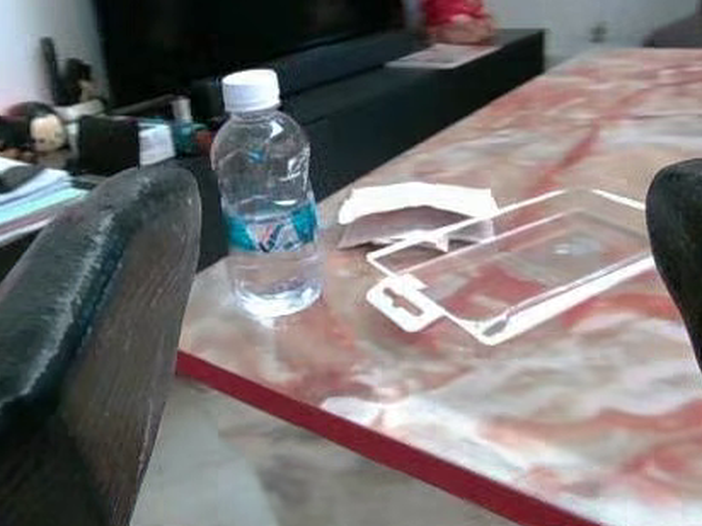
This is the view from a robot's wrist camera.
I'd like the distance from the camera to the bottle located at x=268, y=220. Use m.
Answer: The depth of the bottle located at x=268, y=220 is 0.358 m.
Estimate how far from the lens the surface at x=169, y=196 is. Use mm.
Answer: The depth of the surface at x=169, y=196 is 83 mm.
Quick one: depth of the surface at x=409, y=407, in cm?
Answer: In camera coordinates, the surface at x=409, y=407 has a depth of 31.0 cm.
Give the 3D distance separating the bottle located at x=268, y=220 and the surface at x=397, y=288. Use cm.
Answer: Going straight from the bottle located at x=268, y=220 to the surface at x=397, y=288 covers 7.8 cm.
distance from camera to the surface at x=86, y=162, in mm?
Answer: In camera coordinates, the surface at x=86, y=162 has a depth of 1152 mm.
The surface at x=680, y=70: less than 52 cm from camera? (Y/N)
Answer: N.
